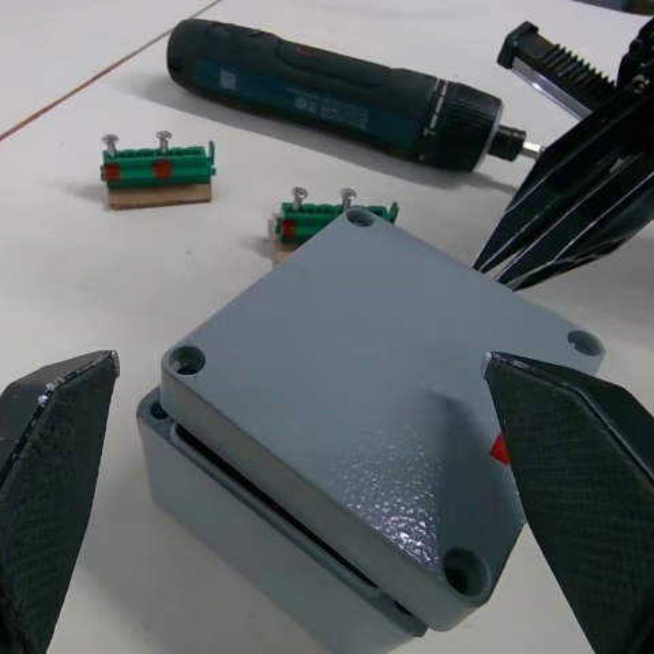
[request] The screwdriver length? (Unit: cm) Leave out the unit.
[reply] 17.0
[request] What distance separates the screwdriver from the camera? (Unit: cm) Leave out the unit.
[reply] 26.0
